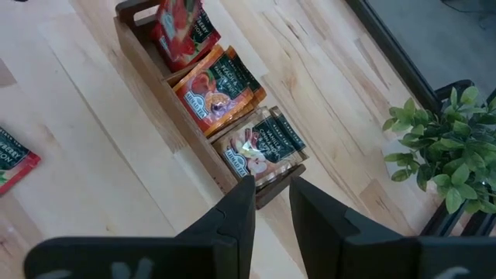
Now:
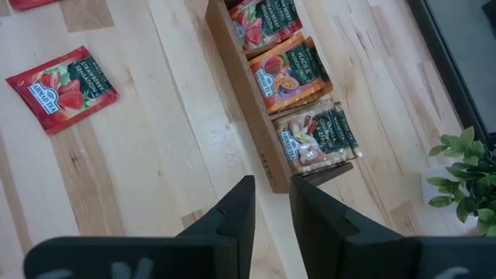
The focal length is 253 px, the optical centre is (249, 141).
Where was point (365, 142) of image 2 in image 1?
[318, 132]
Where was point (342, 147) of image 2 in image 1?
[288, 153]
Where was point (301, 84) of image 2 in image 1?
[232, 98]
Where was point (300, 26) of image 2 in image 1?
[218, 37]
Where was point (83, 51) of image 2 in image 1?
out of view
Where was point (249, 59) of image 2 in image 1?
[173, 84]
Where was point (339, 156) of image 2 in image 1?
[288, 162]
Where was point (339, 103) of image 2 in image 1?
[276, 107]
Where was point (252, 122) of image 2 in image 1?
[195, 146]
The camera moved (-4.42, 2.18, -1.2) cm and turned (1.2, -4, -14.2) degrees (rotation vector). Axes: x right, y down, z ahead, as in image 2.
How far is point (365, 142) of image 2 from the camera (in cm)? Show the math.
In image 1: (318, 132)
Lens distortion: small
Corrected for the turn = (318, 132) rotated by (-1.2, 4, 14.2) degrees = (337, 157)
Shift in x = 337 - 365 = -28 px
Pixels from centre = 337 - 249 = 88 px
Depth = (focal length · move right - pixels from centre · move ahead) / shift = (253 · (-4.42) - 88 · (-1.2)) / (-28) = (-1118.26 - (-105.6)) / (-28) = -1012.66 / (-28) = 36.2 cm
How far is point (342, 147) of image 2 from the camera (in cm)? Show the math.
In image 1: (288, 153)
Lens distortion: small
Corrected for the turn = (288, 153) rotated by (-1.2, 4, 14.2) degrees = (301, 170)
Shift in x = 301 - 342 = -41 px
Pixels from centre = 301 - 249 = 52 px
Depth = (focal length · move right - pixels from centre · move ahead) / shift = (253 · (-4.42) - 52 · (-1.2)) / (-41) = (-1118.26 - (-62.4)) / (-41) = -1055.86 / (-41) = 25.8 cm
